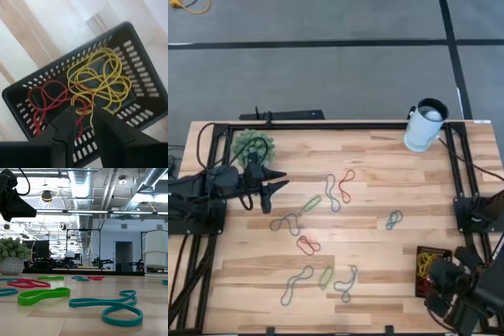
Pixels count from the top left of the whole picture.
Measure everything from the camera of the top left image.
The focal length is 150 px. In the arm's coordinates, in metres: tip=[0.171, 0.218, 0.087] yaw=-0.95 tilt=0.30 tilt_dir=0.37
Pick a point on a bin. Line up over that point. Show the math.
Bin: at (144, 93)
Spot straight below the gripper: (73, 93)
Offset right in the image: about 0.091 m
Offset up in the image: about 0.002 m
Image right, in the arm's axes = (cos(yaw), sin(yaw)) = (cos(-0.95), sin(-0.95)) = (0.582, -0.813)
Image up, in the arm's axes = (-sin(yaw), cos(yaw)) = (0.813, 0.582)
Move = offset right * image right + offset up * image up = 0.091 * (0.582, -0.813) + 0.002 * (0.813, 0.582) = (0.055, -0.073) m
New position = tip + move = (0.171, 0.218) + (0.055, -0.073) = (0.226, 0.145) m
Distance to move = sqrt(0.055^2 + (-0.073)^2) = 0.091 m
Lined up before moving (within 0.02 m)? 0.091 >= 0.02, so no
